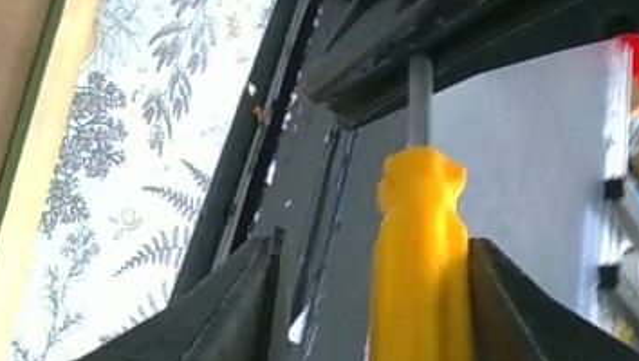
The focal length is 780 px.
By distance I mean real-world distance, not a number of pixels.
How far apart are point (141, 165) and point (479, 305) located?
0.284 meters

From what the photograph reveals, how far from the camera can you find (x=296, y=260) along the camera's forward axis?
455 millimetres

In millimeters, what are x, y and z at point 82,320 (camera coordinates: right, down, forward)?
(-101, 60, 344)

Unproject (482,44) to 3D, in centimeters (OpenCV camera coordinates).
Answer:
(3.8, -3.1, 17.5)

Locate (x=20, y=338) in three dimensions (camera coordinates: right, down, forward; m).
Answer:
(-0.118, 0.062, 0.322)

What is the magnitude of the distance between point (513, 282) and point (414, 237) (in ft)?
0.076

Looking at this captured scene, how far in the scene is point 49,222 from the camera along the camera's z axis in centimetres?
33.7

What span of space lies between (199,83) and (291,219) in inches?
3.82

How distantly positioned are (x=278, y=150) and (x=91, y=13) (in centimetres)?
14.6

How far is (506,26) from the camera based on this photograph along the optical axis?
17.1 centimetres

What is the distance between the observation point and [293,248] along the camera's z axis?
45.4cm

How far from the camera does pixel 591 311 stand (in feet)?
2.686

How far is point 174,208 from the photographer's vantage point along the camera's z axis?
39.0 cm

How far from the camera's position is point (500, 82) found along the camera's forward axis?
0.699m

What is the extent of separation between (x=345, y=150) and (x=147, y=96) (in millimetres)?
155

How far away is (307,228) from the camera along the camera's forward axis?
465 millimetres

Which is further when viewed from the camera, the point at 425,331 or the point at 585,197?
the point at 585,197

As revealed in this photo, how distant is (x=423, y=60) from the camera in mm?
181

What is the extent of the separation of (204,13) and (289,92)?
74mm
